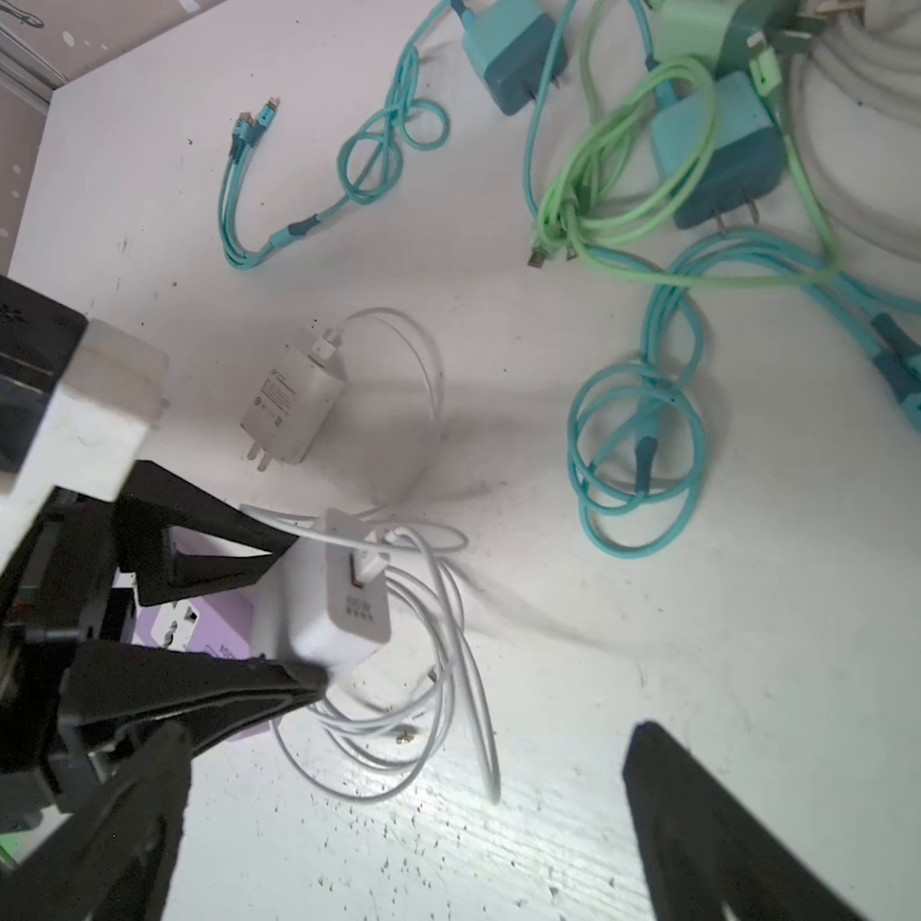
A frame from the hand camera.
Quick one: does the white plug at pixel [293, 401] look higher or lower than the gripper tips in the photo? The white plug at pixel [293, 401] is higher in the photo.
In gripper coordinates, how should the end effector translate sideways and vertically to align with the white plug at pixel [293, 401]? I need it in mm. It's 67 mm to the left and 25 mm down.
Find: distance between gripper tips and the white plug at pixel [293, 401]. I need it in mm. Distance is 238 mm.
